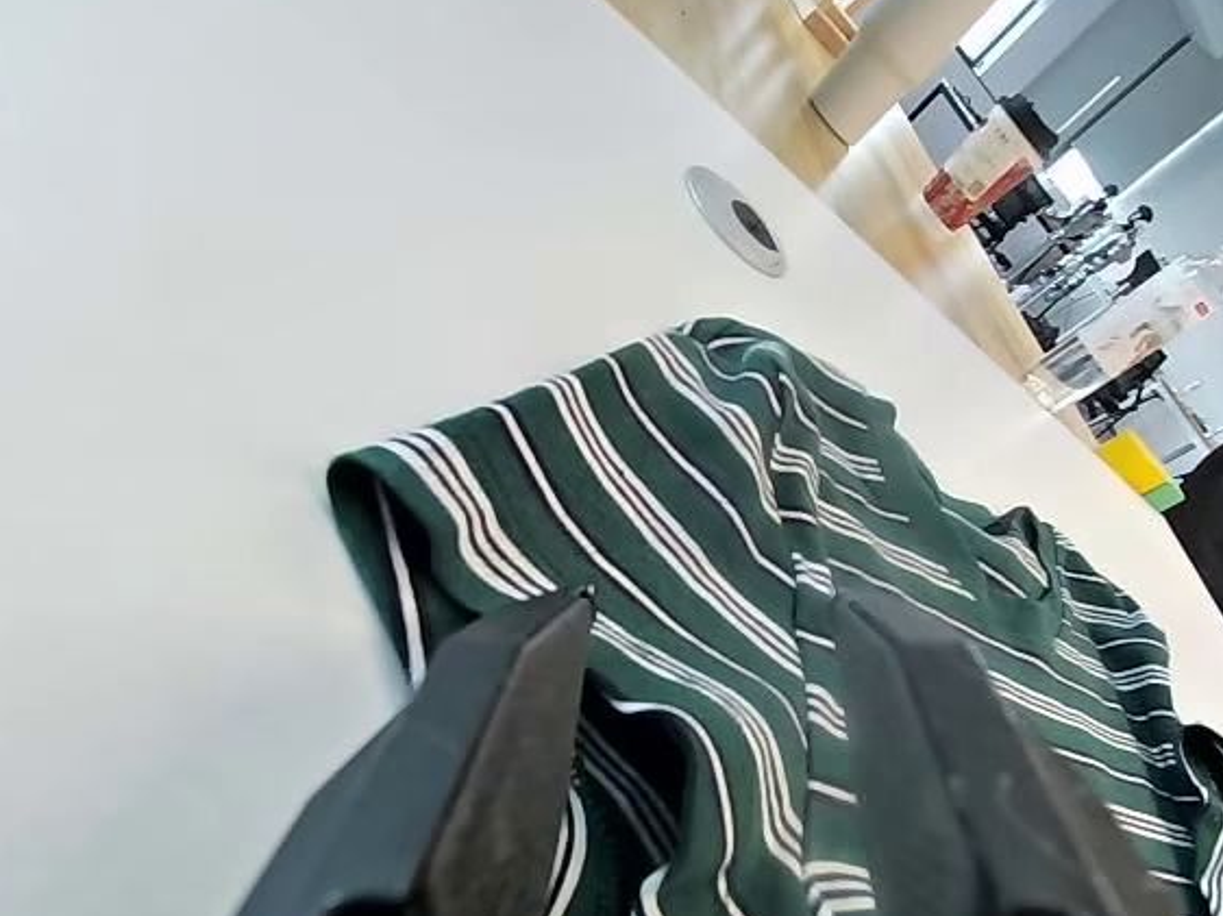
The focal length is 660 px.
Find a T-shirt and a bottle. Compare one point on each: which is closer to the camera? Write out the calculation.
T-shirt: pixel (706, 477), depth ≈ 17.2 cm
Bottle: pixel (1189, 288), depth ≈ 58.4 cm
Depths: 17.2 < 58.4
Closer: T-shirt
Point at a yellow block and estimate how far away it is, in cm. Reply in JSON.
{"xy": [1141, 462], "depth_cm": 64.5}
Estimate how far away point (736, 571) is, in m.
0.17
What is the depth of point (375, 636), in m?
0.10
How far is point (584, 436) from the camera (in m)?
0.15
